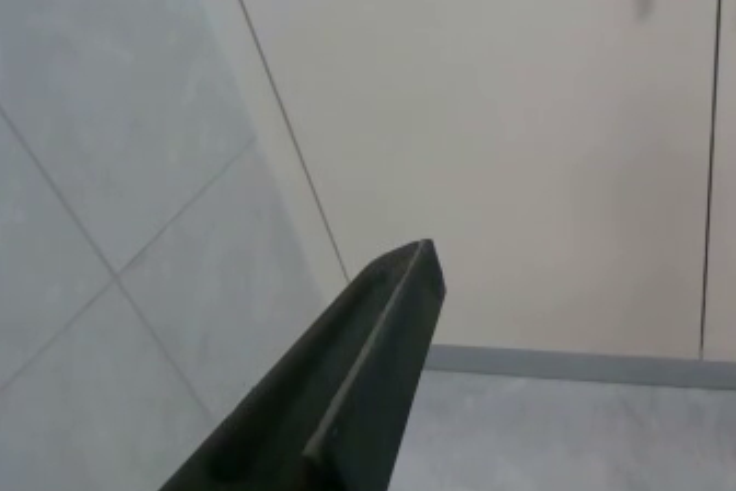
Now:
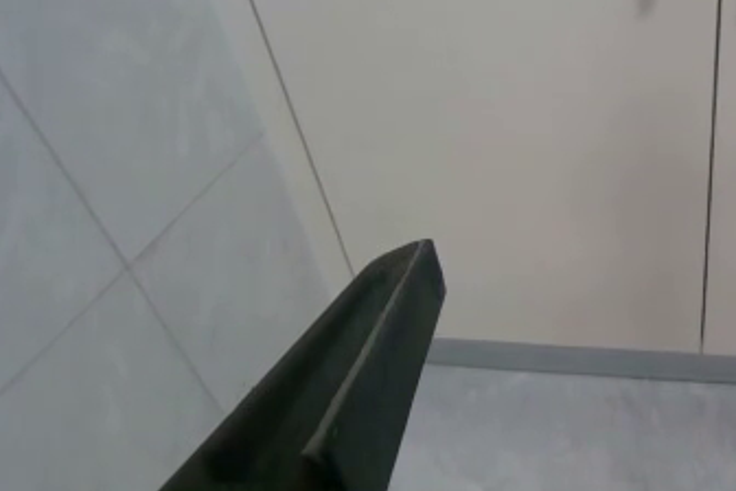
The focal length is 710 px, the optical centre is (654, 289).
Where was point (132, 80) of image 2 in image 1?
[119, 84]
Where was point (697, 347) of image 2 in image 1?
[697, 353]
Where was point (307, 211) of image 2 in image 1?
[301, 216]
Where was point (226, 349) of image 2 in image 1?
[218, 358]
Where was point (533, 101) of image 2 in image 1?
[529, 106]
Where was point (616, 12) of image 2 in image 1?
[614, 14]
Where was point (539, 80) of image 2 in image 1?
[536, 83]
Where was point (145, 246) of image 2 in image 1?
[134, 254]
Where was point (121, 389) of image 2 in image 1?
[109, 400]
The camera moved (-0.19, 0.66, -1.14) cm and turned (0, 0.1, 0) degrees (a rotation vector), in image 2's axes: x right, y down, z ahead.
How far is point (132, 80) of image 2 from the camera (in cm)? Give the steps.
Match in image 1: (119, 84)
Lens distortion: too large to triangulate
Depth by eye ≈ 53.4 cm
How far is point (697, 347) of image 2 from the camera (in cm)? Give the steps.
Match in image 1: (697, 353)
Lens distortion: small
With the camera's turn undone = (697, 353) rotated by (0, -0.1, 0) degrees = (696, 353)
Parallax in y = 353 - 347 = 6 px, too small to triangulate
Depth by eye ≈ 88.4 cm
